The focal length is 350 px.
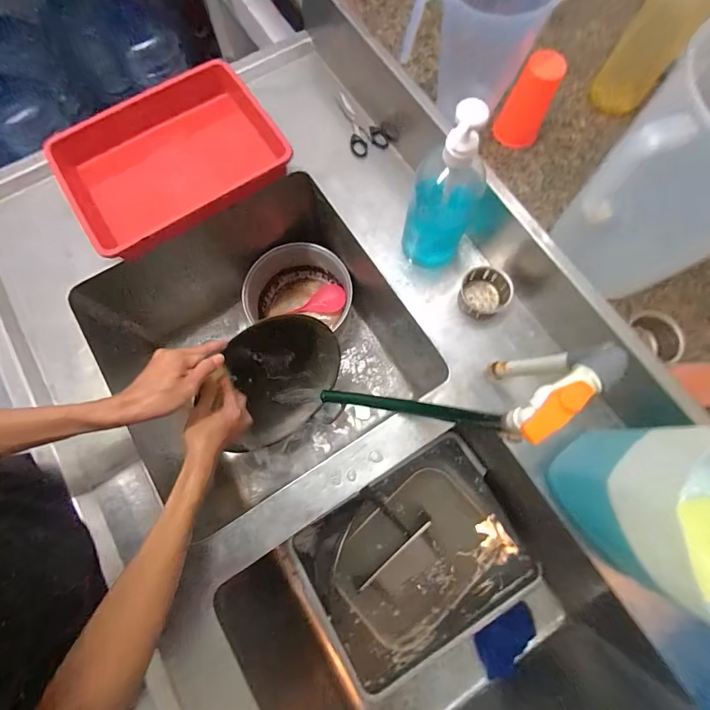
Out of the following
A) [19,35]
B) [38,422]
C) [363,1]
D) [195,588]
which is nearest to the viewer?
[38,422]

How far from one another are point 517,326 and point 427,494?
35.7cm

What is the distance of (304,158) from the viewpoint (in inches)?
25.40

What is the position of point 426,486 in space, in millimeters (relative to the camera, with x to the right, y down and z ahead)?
(138, 255, 681)

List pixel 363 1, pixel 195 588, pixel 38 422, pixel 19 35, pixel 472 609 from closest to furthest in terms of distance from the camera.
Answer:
pixel 38 422, pixel 195 588, pixel 472 609, pixel 363 1, pixel 19 35

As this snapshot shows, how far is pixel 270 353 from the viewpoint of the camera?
690 millimetres

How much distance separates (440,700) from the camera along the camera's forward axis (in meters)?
0.68

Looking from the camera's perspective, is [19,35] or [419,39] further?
[19,35]

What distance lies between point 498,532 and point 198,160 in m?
0.89

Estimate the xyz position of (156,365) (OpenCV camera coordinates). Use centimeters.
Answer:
(-24.9, 1.4, 44.1)

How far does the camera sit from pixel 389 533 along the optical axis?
2.141 feet

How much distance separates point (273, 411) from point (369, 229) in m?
0.40

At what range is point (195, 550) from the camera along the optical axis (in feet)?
1.54

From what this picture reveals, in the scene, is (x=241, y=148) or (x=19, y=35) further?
(x=19, y=35)

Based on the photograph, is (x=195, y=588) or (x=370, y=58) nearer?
(x=195, y=588)

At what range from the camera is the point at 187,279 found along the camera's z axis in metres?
0.74

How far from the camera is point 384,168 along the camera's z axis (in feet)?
2.04

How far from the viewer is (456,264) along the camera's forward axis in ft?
1.81

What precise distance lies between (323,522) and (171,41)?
1.91 metres

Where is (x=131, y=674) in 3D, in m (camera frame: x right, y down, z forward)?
(-0.198, 0.282, 0.312)

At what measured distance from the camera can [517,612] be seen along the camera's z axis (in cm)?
74.5

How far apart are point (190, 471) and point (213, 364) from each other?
14.2 centimetres

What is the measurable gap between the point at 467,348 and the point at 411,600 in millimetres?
462
